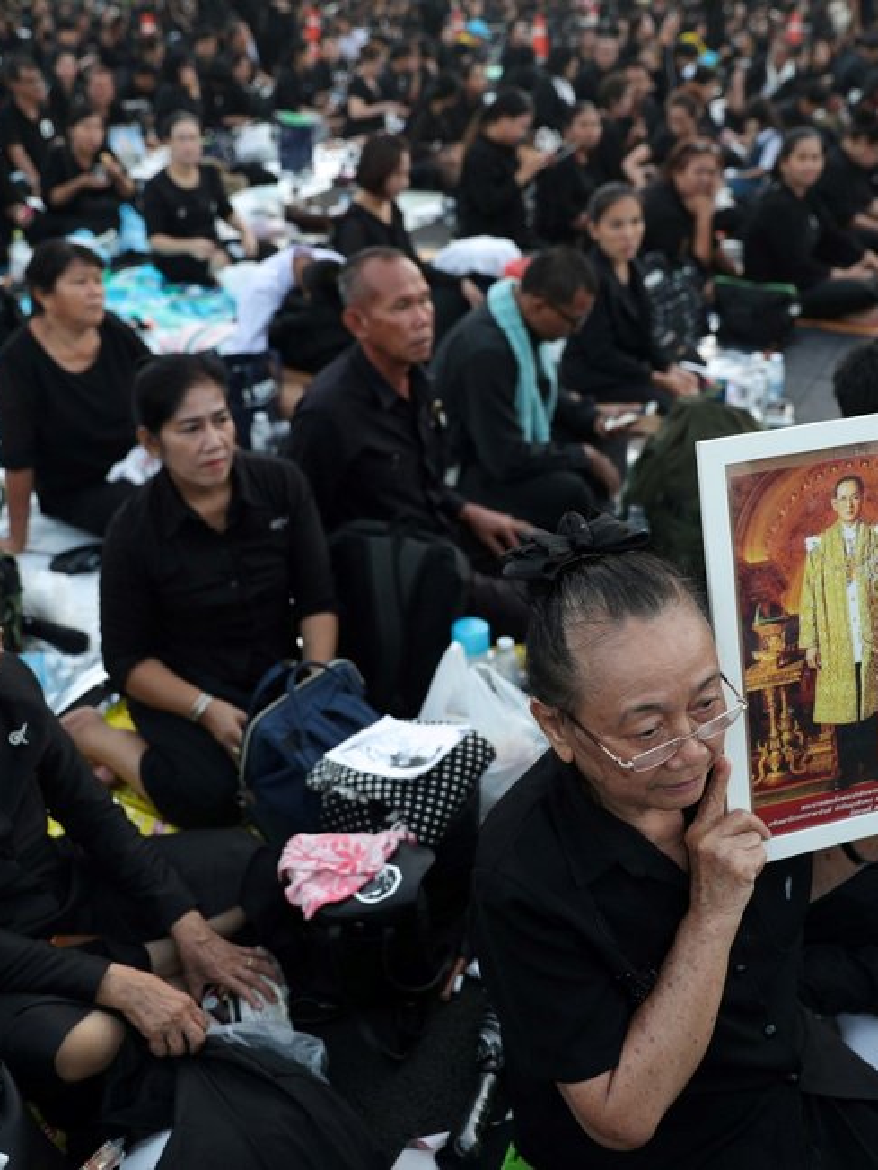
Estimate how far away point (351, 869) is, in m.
2.947
